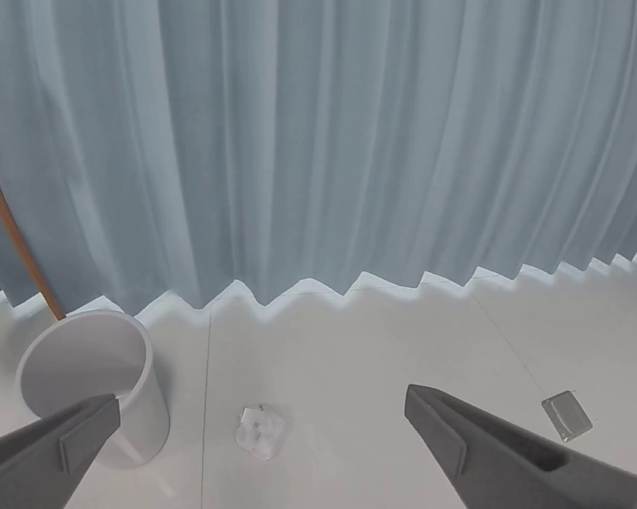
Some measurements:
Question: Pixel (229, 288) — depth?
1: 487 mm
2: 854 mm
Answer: 2

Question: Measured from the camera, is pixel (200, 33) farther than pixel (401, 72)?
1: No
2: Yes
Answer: 1

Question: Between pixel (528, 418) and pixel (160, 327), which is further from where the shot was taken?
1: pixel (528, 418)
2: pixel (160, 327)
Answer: 2

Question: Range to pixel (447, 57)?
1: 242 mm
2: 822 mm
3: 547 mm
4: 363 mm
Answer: 3

